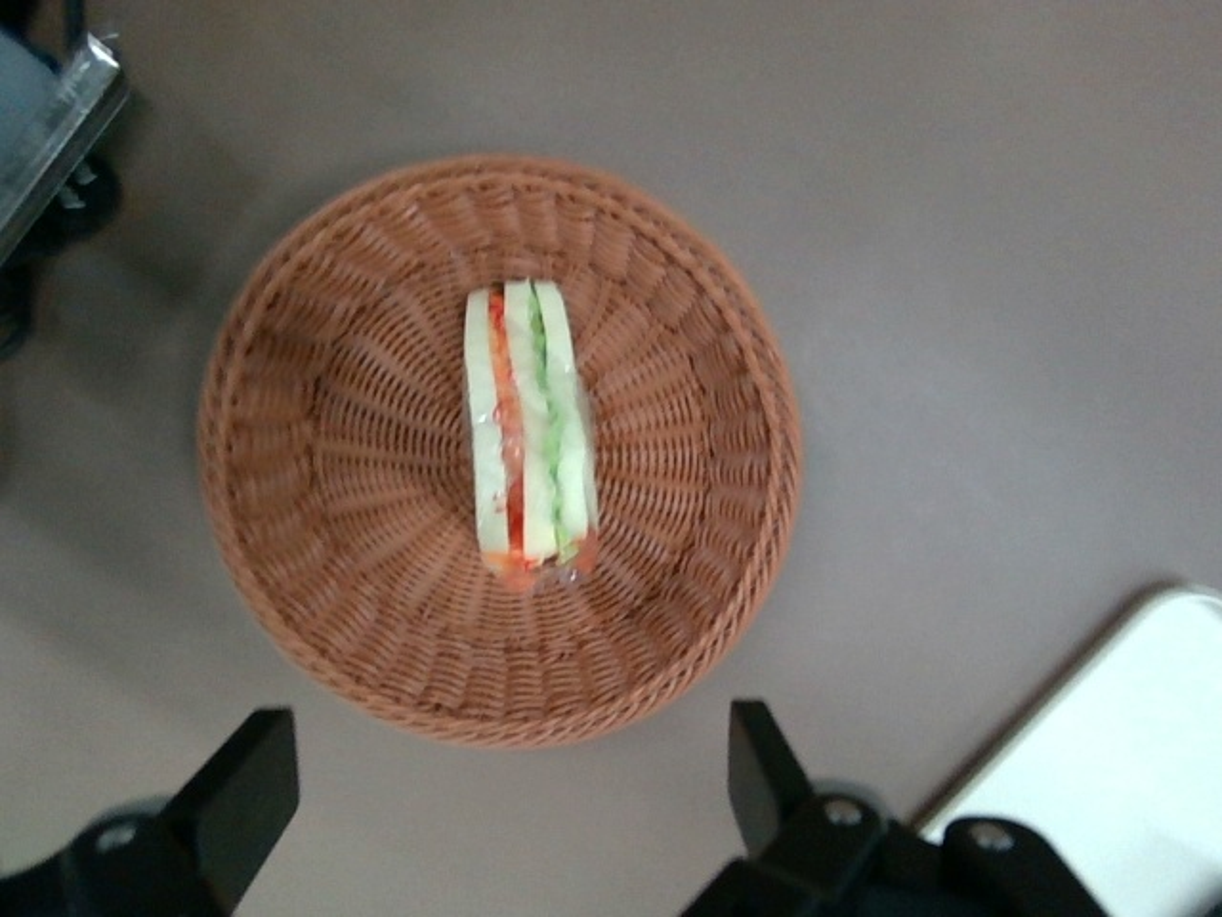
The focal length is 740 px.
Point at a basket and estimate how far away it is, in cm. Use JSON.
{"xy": [346, 574], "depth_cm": 39.5}
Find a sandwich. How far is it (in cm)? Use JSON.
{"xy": [527, 432], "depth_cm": 30.7}
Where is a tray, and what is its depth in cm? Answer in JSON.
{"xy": [1129, 765], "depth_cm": 44.7}
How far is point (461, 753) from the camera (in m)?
0.444
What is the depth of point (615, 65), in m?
0.382
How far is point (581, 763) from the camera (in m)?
0.445
